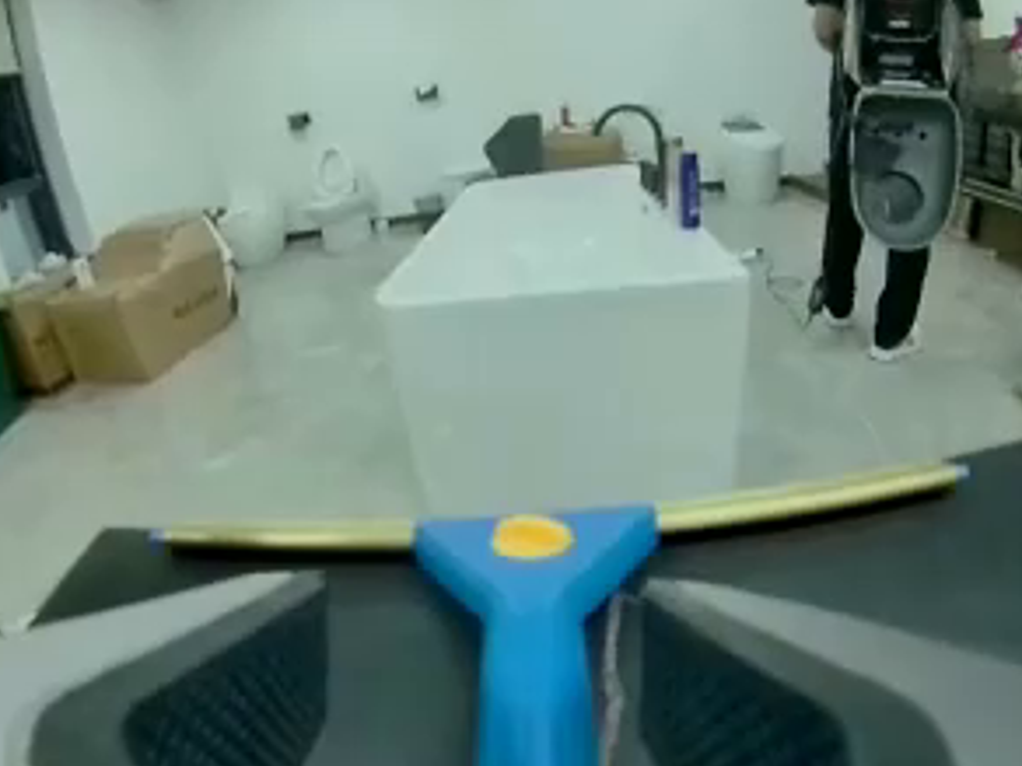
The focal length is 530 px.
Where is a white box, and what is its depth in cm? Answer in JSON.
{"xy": [561, 313], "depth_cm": 99.2}
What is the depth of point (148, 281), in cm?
227.5
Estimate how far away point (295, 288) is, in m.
3.30
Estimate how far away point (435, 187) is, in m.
4.21
